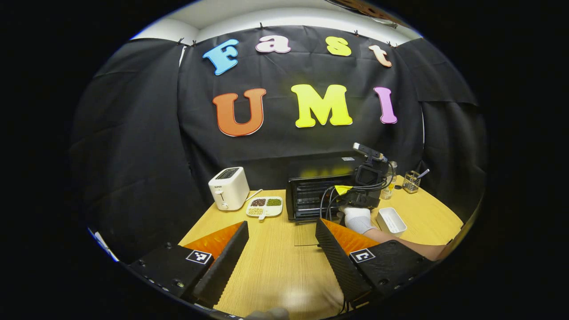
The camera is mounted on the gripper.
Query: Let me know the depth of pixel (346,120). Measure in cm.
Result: 71.2
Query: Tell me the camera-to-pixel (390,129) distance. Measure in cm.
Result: 69.7
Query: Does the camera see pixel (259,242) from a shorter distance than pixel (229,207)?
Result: yes
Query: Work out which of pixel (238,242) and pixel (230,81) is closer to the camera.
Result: pixel (238,242)
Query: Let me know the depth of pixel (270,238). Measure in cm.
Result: 38.8
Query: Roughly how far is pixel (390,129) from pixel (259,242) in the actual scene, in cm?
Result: 98.1
